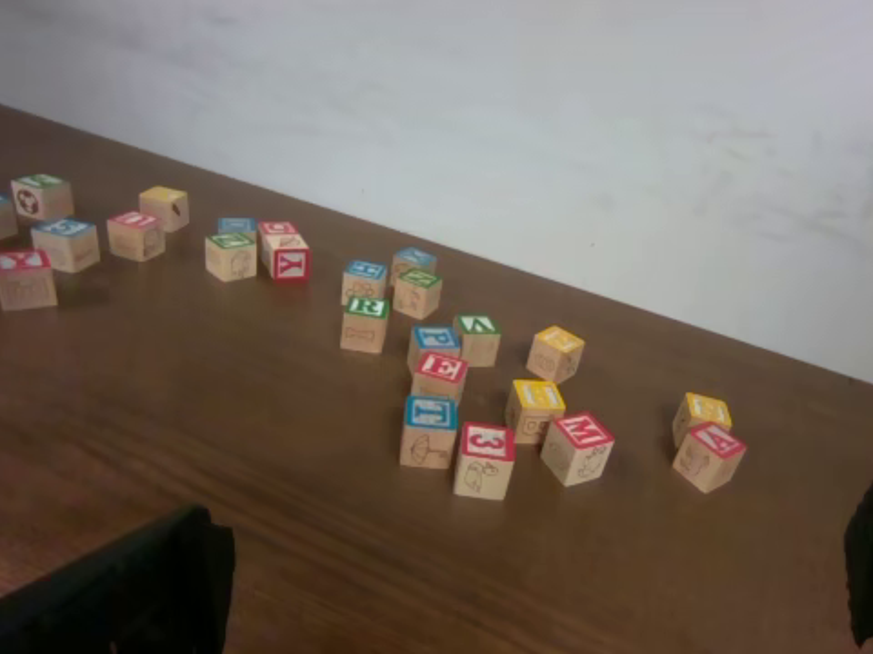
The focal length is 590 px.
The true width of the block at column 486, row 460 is 29 mm.
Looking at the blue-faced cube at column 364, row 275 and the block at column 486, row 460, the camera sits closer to the block.
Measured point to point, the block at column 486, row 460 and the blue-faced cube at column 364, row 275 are 224 mm apart.
